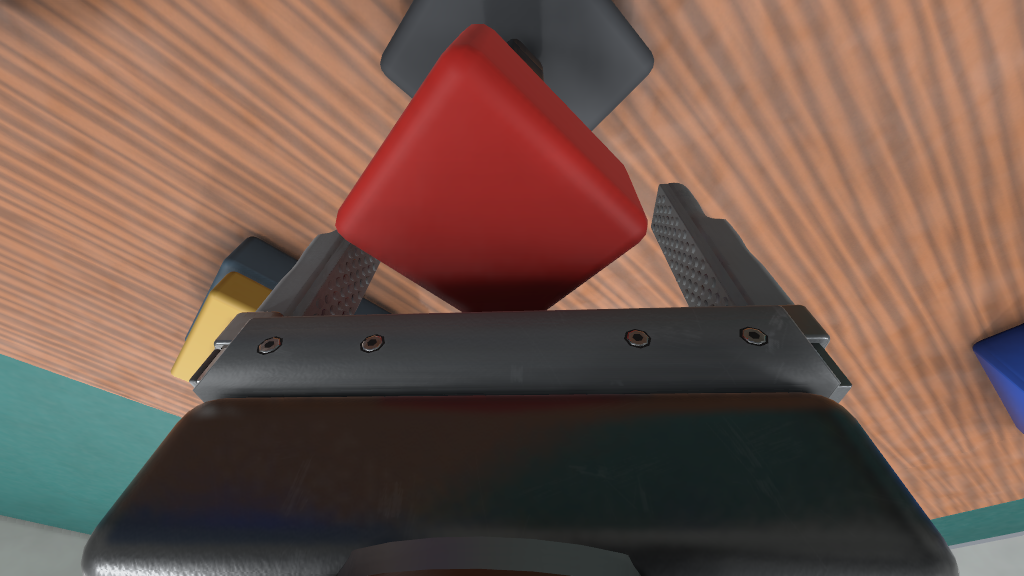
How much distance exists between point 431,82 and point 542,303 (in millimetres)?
55

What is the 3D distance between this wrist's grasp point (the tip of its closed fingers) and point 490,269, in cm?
7.4

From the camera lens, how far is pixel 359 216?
0.276ft

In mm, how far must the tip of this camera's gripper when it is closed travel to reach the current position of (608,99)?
113

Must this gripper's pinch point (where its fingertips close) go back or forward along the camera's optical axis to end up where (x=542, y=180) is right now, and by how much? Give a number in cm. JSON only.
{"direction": "back", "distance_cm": 8.4}

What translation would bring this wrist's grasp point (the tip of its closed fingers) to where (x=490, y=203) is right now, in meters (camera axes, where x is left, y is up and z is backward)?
(0.007, -0.014, 0.080)

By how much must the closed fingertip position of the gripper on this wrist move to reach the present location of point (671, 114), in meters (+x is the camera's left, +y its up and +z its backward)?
(-0.121, 0.102, -0.137)

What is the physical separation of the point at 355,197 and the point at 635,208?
0.06 m

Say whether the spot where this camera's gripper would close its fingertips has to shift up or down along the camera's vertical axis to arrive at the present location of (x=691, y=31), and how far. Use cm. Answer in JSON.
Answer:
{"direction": "up", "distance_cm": 14.4}

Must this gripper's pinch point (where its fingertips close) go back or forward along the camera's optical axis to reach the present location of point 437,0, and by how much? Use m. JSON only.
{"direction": "forward", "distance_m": 0.035}

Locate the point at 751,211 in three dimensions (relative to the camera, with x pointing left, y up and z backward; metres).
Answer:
(-0.217, 0.069, -0.349)

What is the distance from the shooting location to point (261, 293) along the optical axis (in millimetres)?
343

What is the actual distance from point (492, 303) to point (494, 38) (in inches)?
2.33

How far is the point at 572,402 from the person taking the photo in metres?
0.06

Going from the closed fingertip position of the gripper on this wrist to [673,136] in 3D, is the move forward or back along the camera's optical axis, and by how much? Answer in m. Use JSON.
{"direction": "forward", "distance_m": 0.148}

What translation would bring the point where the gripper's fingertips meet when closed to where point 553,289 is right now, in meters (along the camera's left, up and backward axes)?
(-0.008, -0.032, 0.066)

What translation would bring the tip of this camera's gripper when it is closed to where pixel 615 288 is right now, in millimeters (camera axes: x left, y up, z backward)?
(-108, -32, -249)

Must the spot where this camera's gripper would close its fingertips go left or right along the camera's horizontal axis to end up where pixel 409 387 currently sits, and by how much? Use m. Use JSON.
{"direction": "left", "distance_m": 0.020}

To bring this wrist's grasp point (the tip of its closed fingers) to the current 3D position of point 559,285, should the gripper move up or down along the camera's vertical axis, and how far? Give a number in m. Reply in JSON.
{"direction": "down", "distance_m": 0.031}

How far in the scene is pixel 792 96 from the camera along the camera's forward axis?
288 millimetres
